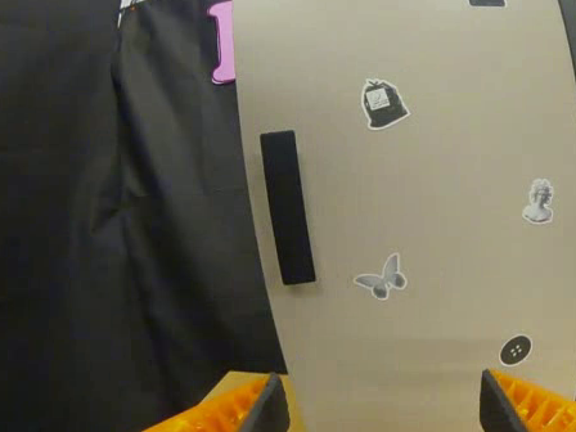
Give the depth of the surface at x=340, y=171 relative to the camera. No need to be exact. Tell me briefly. About 309mm from the camera.
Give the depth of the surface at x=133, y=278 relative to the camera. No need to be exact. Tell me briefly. About 1038mm from the camera.
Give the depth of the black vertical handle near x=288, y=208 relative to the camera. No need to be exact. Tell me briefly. About 309mm from the camera.
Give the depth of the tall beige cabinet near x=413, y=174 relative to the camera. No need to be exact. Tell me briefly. About 309mm from the camera.
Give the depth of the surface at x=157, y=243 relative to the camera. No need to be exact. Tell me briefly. About 1050mm from the camera.
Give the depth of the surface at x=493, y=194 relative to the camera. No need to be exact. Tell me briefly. About 310mm from the camera.
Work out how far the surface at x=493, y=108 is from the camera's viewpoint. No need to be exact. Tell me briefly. Roughly 302mm.
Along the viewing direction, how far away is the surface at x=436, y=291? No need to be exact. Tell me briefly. Maybe 320mm.
